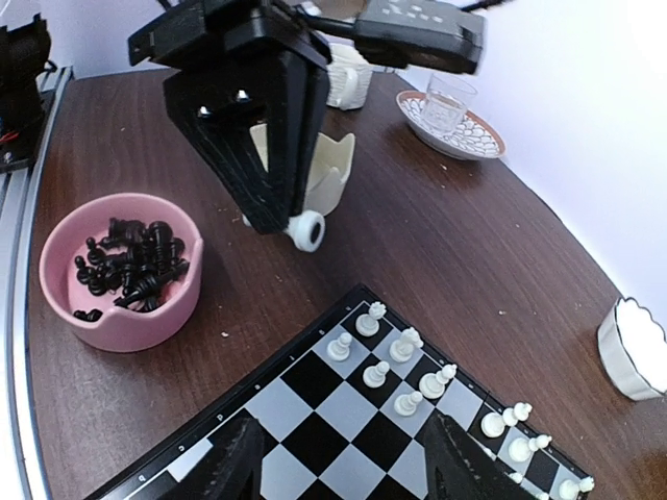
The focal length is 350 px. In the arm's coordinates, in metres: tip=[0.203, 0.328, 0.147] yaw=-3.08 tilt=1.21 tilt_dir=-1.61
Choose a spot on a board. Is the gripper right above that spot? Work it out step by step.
Board: at (337, 440)
Spot straight below the gripper: (291, 482)
Error right in the picture ≈ 0.028 m
Error up in the picture ≈ 0.029 m
Picture right, in the arm's axes = (cos(yaw), sin(yaw)) = (cos(-3.08), sin(-3.08)) = (-0.998, -0.062)
Picture up, in the arm's axes = (-sin(yaw), cos(yaw)) = (0.062, -0.998)
Move = error right * picture right + error up * picture up = 0.028 * (-0.998, -0.062) + 0.029 * (0.062, -0.998) = (-0.026, -0.031) m
New position = tip + move = (0.203, 0.328) + (-0.026, -0.031) = (0.177, 0.297) m
Distance to move = sqrt((-0.026)^2 + (-0.031)^2) = 0.040 m
Lined up (within 0.02 m)? 0.040 >= 0.02, so no
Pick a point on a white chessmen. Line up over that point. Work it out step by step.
White chessmen: at (367, 323)
Spot straight below the gripper: (291, 482)
Error right in the picture ≈ 0.048 m
Error up in the picture ≈ 0.115 m
Picture right, in the arm's axes = (cos(yaw), sin(yaw)) = (cos(-3.08), sin(-3.08)) = (-0.998, -0.062)
Picture up, in the arm's axes = (-sin(yaw), cos(yaw)) = (0.062, -0.998)
Move = error right * picture right + error up * picture up = 0.048 * (-0.998, -0.062) + 0.115 * (0.062, -0.998) = (-0.041, -0.118) m
New position = tip + move = (0.203, 0.328) + (-0.041, -0.118) = (0.162, 0.210) m
Distance to move = sqrt((-0.041)^2 + (-0.118)^2) = 0.125 m
Lined up before moving (within 0.02 m)? 0.125 >= 0.02, so no
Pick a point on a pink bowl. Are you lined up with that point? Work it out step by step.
Pink bowl: at (123, 330)
Spot straight below the gripper: (291, 482)
Error right in the picture ≈ -0.113 m
Error up in the picture ≈ 0.068 m
Picture right, in the arm's axes = (cos(yaw), sin(yaw)) = (cos(-3.08), sin(-3.08)) = (-0.998, -0.062)
Picture up, in the arm's axes = (-sin(yaw), cos(yaw)) = (0.062, -0.998)
Move = error right * picture right + error up * picture up = -0.113 * (-0.998, -0.062) + 0.068 * (0.062, -0.998) = (0.117, -0.061) m
New position = tip + move = (0.203, 0.328) + (0.117, -0.061) = (0.320, 0.267) m
Distance to move = sqrt(0.117^2 + (-0.061)^2) = 0.132 m
Lined up (within 0.02 m)? 0.132 >= 0.02, so no
